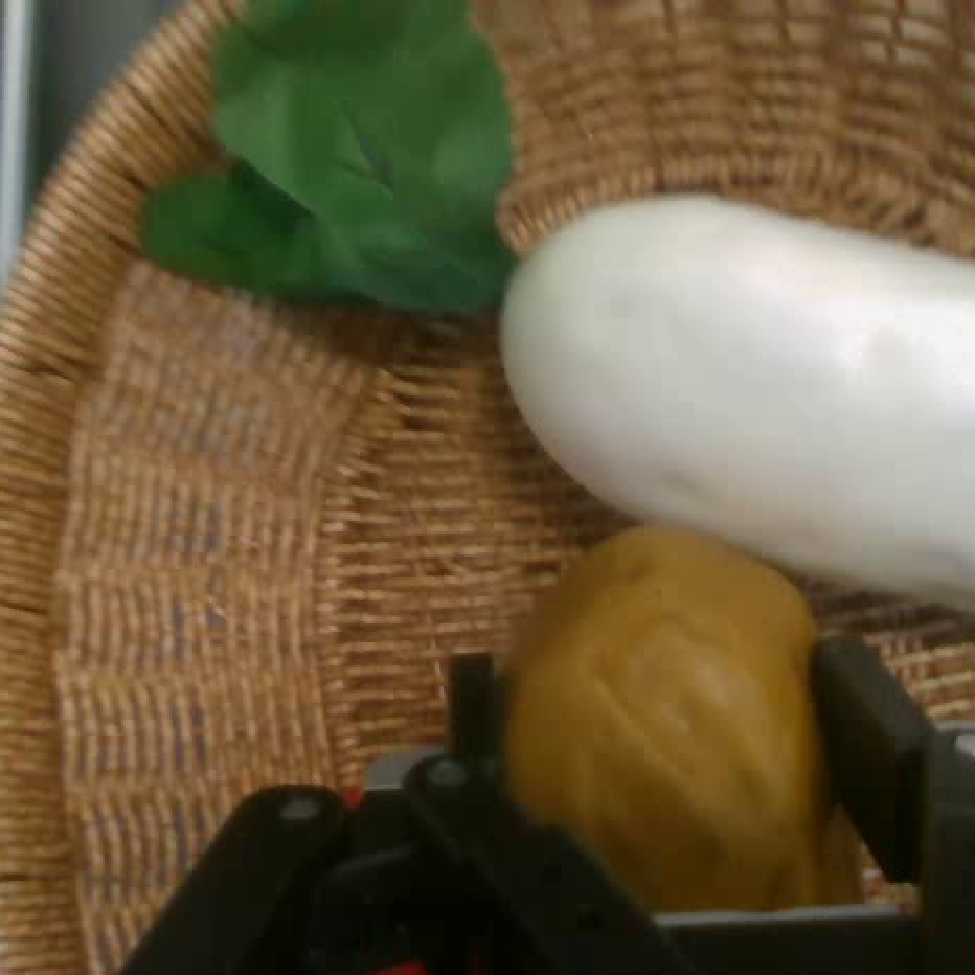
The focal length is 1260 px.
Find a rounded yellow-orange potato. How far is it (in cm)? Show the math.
Pixel: (662, 720)
Edges: (505, 738), (813, 708)
Size in pixels = √((813 - 505)² + (738 - 708)²) = 309 px
Physical size ≈ 4.1 cm
Depth = focal length · physical size / size in pixels = 1260 · 4.1 / 309 = 16.7 cm
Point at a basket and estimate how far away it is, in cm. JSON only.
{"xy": [239, 513], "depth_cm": 28.3}
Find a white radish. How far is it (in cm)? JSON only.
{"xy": [856, 406], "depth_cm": 20.1}
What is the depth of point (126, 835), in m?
0.256
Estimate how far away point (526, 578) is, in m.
0.271
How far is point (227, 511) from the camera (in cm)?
28.2
